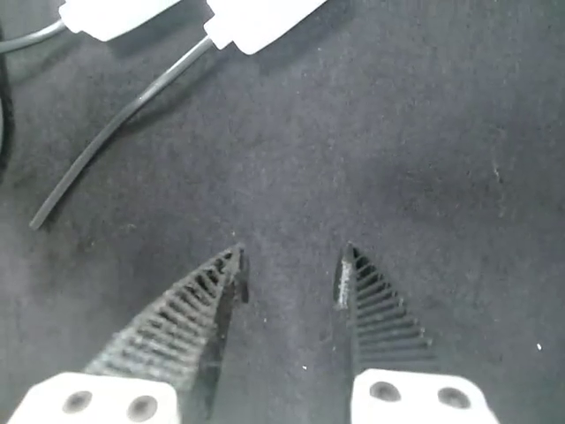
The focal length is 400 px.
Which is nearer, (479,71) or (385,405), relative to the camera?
(385,405)

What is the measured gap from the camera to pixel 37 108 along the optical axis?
197 mm

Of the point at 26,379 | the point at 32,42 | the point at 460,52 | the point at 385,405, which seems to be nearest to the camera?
the point at 385,405

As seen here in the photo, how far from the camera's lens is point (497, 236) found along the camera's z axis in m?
0.18

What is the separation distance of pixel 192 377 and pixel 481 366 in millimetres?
156

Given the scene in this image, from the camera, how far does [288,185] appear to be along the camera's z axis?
185mm

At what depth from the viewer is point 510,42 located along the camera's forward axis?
0.17 meters

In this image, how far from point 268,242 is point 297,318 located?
3.9 centimetres

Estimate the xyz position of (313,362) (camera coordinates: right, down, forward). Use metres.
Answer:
(0.018, 0.076, 0.195)

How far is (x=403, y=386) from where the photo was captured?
0.08 metres

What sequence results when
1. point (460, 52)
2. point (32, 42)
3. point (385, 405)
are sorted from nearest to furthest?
point (385, 405)
point (460, 52)
point (32, 42)

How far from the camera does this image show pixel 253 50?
175 mm

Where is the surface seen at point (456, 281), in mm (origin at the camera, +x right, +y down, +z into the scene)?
(81, 34, 181)

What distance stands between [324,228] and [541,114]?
0.10m

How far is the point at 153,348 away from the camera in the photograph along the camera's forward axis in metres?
0.09

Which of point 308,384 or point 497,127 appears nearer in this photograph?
point 497,127

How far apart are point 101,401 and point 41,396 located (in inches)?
0.44

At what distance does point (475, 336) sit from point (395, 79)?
12.1 centimetres

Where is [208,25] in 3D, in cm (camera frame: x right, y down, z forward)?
(-2.9, -7.6, 16.9)

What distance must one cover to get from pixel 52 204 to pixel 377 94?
0.542 feet

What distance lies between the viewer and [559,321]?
0.582ft

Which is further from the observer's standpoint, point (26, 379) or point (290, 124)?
point (26, 379)

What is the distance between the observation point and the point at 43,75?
0.19 metres
